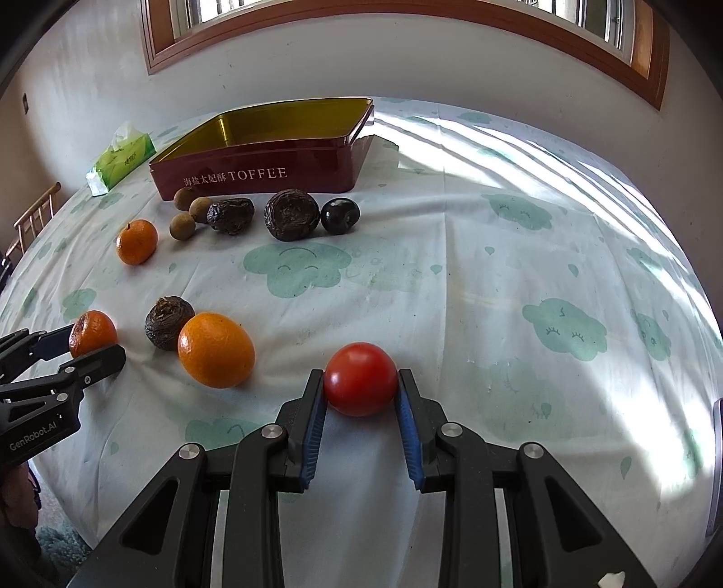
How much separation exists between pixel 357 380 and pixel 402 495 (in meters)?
0.06

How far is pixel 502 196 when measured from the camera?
0.23 metres

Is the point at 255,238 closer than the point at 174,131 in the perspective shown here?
Yes

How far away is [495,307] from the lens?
0.499 feet

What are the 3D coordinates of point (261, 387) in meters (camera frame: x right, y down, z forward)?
(-0.049, 0.040, 0.128)

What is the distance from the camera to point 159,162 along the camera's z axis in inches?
8.17

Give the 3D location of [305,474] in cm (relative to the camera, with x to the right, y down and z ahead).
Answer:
(-1.5, 4.7, 6.6)

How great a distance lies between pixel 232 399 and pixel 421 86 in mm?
706

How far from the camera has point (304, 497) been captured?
0.10 m

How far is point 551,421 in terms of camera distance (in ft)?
0.36

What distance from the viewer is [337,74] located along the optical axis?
508 millimetres

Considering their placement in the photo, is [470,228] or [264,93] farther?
[264,93]

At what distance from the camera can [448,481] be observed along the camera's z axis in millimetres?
64

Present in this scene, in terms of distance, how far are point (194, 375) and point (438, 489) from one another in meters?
0.11

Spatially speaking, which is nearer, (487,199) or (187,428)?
(187,428)

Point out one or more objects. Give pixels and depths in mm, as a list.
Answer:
- tomato (360,379): 103 mm

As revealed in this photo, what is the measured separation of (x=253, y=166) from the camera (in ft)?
0.69
